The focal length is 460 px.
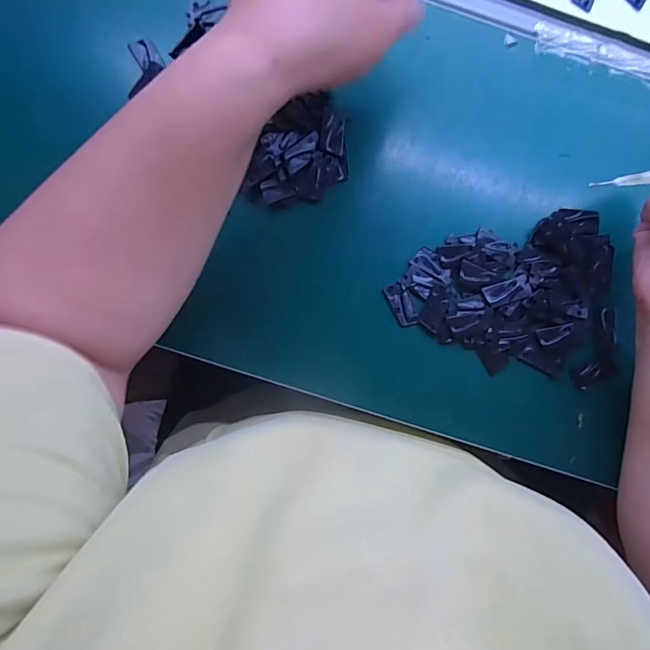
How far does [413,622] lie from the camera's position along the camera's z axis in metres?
0.178

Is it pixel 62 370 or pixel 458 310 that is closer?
pixel 62 370

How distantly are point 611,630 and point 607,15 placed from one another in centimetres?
39.0

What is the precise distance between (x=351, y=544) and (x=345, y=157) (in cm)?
25.8

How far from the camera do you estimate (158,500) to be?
0.599 feet

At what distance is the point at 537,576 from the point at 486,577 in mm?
28

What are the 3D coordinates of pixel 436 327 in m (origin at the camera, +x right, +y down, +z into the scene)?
(0.082, 0.002, 0.327)

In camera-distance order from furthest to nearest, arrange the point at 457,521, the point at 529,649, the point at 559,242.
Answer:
the point at 559,242 → the point at 457,521 → the point at 529,649

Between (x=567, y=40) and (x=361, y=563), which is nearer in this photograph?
(x=361, y=563)

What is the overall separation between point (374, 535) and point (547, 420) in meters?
0.195

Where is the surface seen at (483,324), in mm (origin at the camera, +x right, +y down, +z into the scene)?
(115, 0, 320)

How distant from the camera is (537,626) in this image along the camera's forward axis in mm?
193

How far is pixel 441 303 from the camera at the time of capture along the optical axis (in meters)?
0.326

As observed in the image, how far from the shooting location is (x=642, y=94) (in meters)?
0.316

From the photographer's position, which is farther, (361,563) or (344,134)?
(344,134)

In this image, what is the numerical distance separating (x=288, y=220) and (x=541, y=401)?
0.763 ft

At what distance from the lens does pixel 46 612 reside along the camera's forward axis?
5.15 inches

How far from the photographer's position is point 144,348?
0.291 meters

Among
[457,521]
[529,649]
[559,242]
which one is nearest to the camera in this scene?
[529,649]

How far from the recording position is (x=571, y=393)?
0.324 metres

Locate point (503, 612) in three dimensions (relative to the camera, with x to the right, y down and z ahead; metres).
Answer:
(0.080, 0.128, 0.194)

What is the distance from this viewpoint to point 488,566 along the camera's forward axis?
208 millimetres

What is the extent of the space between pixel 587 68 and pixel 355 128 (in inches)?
7.04
